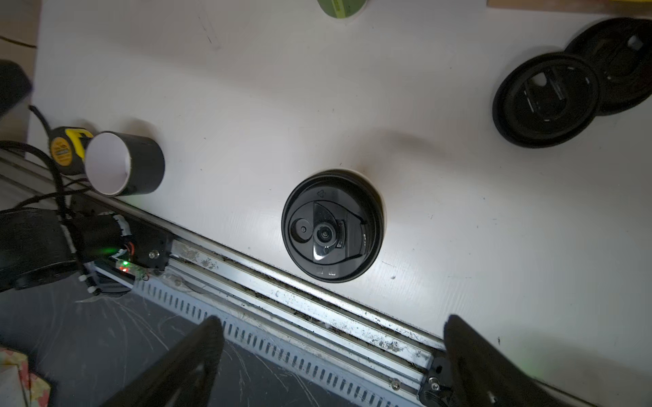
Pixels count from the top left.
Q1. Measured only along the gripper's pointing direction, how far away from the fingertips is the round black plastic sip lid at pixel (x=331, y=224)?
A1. 3 inches.

